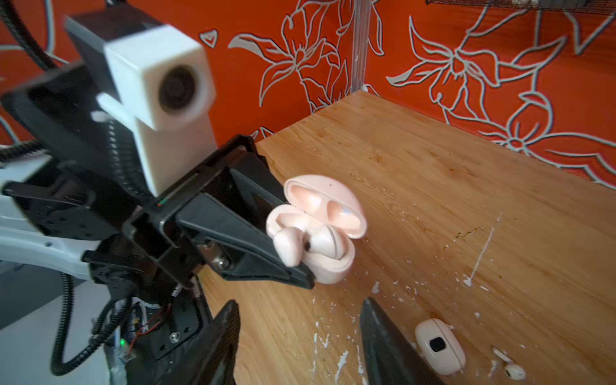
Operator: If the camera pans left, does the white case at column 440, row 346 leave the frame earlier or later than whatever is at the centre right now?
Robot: earlier
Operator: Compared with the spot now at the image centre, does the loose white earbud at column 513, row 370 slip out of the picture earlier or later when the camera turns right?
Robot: later
